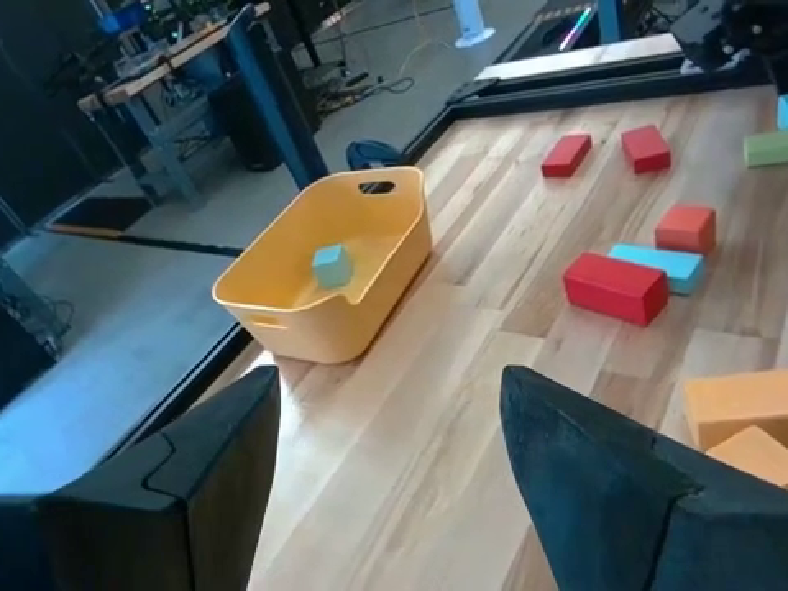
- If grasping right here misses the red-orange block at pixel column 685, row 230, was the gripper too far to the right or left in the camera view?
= left
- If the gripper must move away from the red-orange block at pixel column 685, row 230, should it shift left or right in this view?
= left
